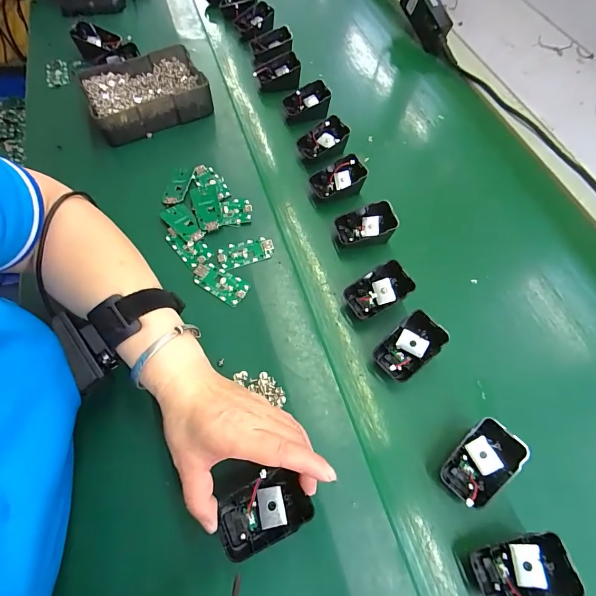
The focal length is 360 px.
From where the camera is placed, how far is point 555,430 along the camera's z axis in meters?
0.396

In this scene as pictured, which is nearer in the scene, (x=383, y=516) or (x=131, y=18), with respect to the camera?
(x=383, y=516)

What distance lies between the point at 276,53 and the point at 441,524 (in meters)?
0.674

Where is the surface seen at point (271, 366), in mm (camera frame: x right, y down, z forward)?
(-26, 68, 360)

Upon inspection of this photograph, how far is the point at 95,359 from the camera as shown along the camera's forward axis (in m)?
0.291

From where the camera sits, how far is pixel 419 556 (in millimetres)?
294

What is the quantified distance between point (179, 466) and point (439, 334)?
0.255 metres

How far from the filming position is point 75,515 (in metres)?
0.290

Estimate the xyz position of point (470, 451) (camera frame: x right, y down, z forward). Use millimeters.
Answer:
(153, 136, 320)

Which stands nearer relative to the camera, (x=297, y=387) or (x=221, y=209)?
(x=297, y=387)

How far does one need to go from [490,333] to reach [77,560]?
1.629ft

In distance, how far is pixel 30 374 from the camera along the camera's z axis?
244 mm

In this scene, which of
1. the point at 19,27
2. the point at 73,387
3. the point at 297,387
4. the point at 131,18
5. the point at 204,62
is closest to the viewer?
the point at 73,387

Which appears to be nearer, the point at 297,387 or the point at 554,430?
the point at 297,387

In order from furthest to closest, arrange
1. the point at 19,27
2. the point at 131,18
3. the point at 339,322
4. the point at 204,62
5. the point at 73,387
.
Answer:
1. the point at 19,27
2. the point at 131,18
3. the point at 204,62
4. the point at 339,322
5. the point at 73,387

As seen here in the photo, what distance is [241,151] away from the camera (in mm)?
507

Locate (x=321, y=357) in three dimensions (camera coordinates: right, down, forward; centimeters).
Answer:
(2.4, 6.0, 36.3)

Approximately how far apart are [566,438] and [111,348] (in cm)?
46.3

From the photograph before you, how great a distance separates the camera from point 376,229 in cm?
43.0

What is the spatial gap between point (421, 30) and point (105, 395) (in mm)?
776

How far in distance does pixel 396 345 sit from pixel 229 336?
0.172 m

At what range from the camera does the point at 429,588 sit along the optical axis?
283 millimetres

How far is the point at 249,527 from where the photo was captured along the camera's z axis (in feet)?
0.910
